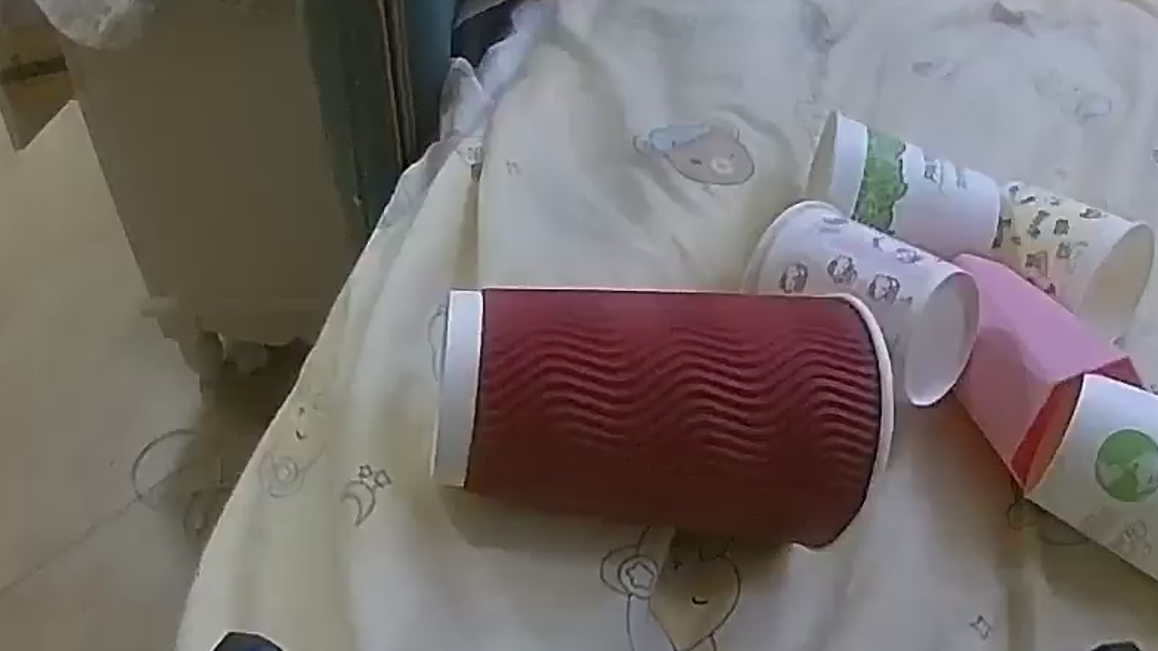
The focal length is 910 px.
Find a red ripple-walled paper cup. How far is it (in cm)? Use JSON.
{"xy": [717, 415], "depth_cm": 25.9}
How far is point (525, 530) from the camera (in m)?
0.285
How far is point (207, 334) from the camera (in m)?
1.002
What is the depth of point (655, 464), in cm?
26.0
